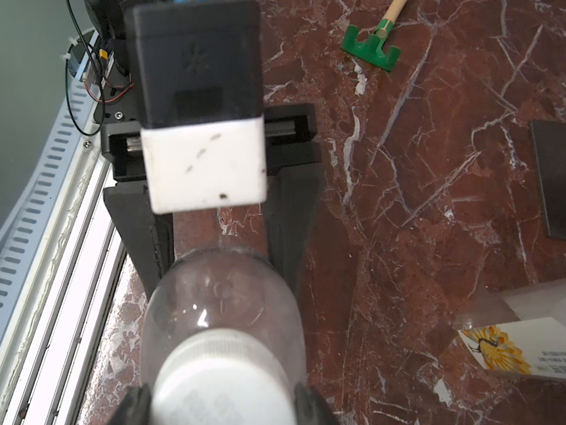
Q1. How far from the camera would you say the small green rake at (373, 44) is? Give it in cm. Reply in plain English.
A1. Approximately 46.6cm.

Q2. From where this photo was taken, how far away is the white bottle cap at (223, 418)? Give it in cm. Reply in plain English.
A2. 8.5cm from the camera.

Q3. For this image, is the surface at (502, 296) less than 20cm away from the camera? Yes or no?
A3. No.

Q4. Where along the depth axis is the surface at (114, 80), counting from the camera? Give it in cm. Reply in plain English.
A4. About 41.6cm.

